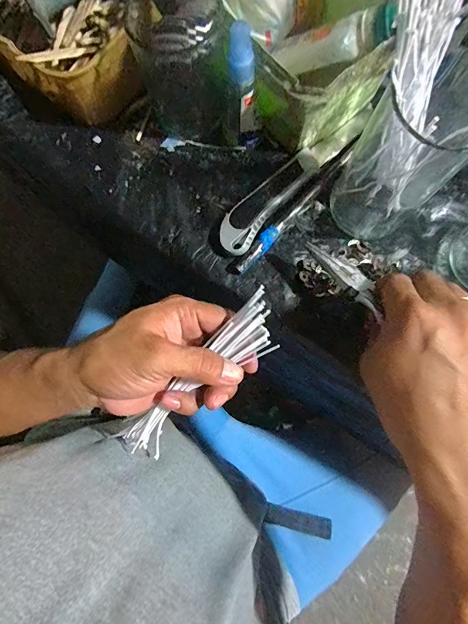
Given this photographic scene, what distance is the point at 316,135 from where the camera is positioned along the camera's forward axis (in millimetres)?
328

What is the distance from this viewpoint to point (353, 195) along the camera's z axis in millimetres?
317

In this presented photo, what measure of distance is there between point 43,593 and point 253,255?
0.260 metres

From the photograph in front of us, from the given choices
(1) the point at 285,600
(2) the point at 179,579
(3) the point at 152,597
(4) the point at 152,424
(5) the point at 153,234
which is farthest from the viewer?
(1) the point at 285,600

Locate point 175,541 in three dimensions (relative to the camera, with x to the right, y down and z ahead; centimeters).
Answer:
(-4.4, 17.2, 26.7)

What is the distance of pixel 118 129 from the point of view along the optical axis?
35.0cm

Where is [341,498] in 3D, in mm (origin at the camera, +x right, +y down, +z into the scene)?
(149, 258, 493)

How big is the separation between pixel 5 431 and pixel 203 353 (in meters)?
0.211

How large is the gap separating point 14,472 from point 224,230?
0.781ft

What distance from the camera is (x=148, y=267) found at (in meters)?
0.336

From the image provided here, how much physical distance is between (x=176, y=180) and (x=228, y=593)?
34.0 cm

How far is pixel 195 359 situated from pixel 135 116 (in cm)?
25.8

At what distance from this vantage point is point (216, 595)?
0.803ft

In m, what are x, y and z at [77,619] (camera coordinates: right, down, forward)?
(-0.080, 0.156, 0.181)

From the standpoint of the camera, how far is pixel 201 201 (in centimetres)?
33.6

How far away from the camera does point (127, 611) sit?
0.653 feet

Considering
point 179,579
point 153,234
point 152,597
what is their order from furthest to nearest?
1. point 153,234
2. point 179,579
3. point 152,597

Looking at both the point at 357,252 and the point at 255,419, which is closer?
the point at 357,252

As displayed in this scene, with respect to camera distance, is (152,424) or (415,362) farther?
(152,424)

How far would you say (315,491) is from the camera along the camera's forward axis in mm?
494

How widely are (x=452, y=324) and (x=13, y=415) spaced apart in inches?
13.32

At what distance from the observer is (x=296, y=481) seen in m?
0.496

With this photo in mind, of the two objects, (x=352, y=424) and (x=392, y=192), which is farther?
(x=352, y=424)
